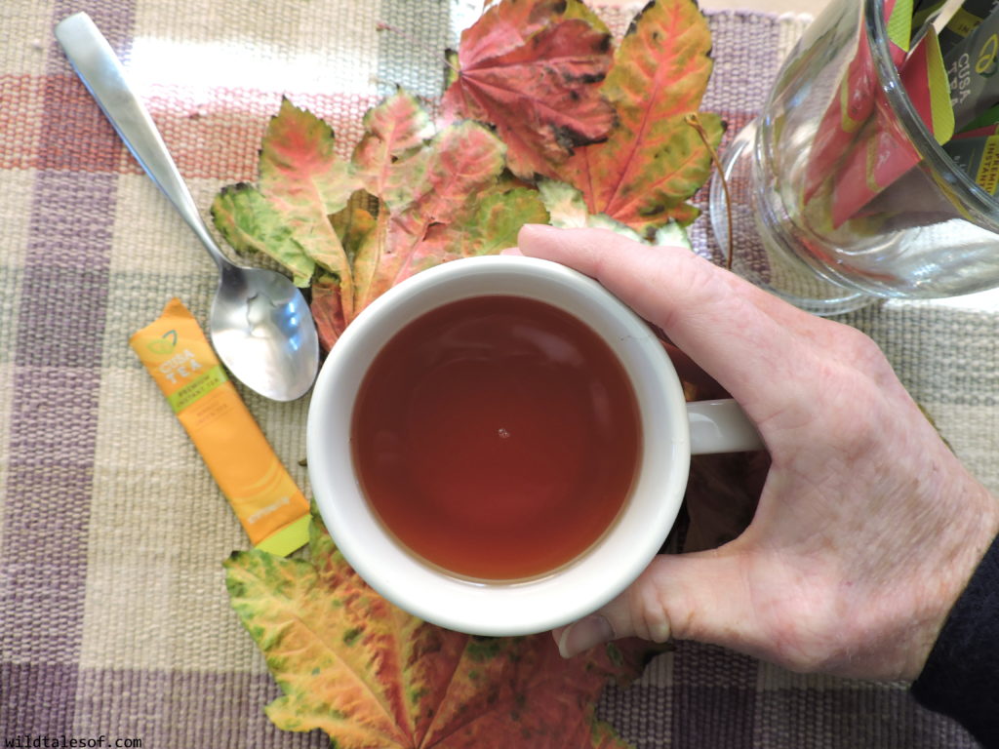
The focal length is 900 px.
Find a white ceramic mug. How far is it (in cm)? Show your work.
Location: (615, 544)
Opposite edges: (310, 472), (754, 428)
Size in pixels = sqrt((754 - 310)**2 + (472 - 428)**2) = 446 px
Real size ~ 11.5 cm
Depth = focal length * real size / size in pixels = 900 * 11.5 / 446 = 23.2 cm
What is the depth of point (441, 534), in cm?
25.4
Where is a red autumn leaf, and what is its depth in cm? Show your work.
Location: (379, 215)
Opposite edges: (215, 223), (533, 191)
Size in pixels = sqrt((533 - 215)**2 + (223 - 191)**2) = 320 px
Real size ~ 10.1 cm
Depth = focal length * real size / size in pixels = 900 * 10.1 / 320 = 28.4 cm
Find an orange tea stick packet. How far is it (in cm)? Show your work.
Location: (222, 430)
Opposite edges: (157, 321), (295, 548)
Size in pixels = sqrt((295 - 157)**2 + (548 - 321)**2) = 266 px
Real size ~ 8.6 cm
Depth = focal length * real size / size in pixels = 900 * 8.6 / 266 = 29.1 cm
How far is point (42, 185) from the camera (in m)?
0.297
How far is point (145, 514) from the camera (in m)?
0.291
